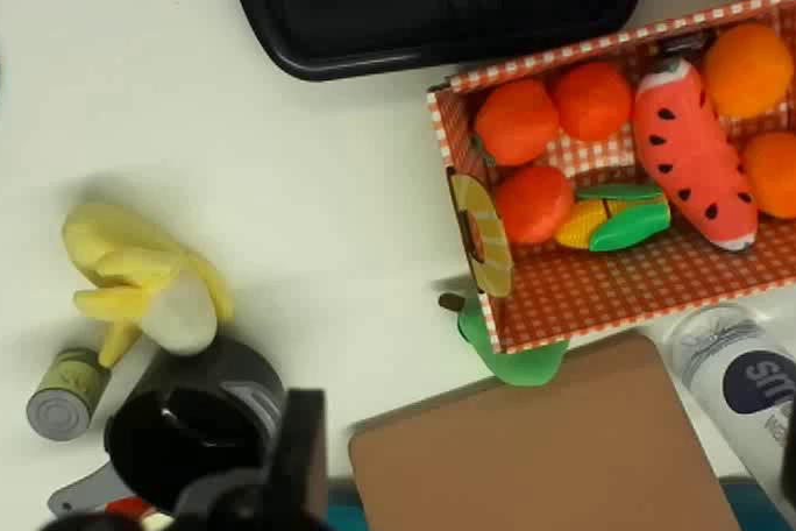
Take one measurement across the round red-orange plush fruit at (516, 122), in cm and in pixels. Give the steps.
Physical size ≈ 5.0 cm
Opposite edges: (481, 140), (553, 104)
Size in the image = sqrt((553 - 481)^2 + (140 - 104)^2) = 80 px
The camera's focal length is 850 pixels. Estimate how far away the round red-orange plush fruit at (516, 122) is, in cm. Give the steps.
Distance = focal length * physical size / size in the image = 850 * 5.0 / 80 = 53.1 cm
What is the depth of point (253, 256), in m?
0.62
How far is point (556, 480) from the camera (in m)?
0.62
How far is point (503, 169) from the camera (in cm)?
59.3
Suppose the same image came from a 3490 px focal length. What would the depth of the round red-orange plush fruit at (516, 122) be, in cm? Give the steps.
Distance = focal length * physical size / size in the image = 3490 * 5.0 / 80 = 218.1 cm
